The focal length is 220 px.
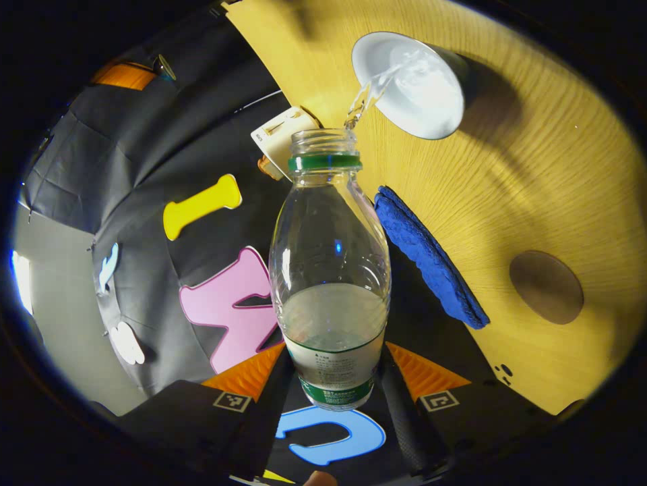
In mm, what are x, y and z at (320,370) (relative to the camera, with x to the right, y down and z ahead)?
(-3, 76, 98)

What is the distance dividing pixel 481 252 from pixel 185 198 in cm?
86.7

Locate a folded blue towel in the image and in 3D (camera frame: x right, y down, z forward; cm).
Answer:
(427, 256), at (17.0, 2.5, 32.9)

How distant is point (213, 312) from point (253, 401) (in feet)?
1.716

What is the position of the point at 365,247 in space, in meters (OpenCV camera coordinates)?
(0.017, 0.002, 0.088)

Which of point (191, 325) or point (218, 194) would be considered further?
point (218, 194)

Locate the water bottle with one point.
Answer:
(331, 270)

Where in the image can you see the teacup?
(409, 84)

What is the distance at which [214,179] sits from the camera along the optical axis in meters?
0.678

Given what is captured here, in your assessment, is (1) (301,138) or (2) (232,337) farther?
(2) (232,337)

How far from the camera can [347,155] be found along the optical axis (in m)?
0.084

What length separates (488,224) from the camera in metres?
0.161

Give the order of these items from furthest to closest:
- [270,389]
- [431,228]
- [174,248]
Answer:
[174,248] → [431,228] → [270,389]

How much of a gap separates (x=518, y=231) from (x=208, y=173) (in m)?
0.871

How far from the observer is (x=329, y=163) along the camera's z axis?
8.3cm

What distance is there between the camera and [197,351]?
472 millimetres

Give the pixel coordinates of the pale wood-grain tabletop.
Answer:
[545,169]

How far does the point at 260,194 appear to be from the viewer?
2.043ft

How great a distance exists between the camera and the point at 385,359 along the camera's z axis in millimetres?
111

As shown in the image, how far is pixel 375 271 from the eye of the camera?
0.090m

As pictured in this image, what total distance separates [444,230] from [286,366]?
26.1cm
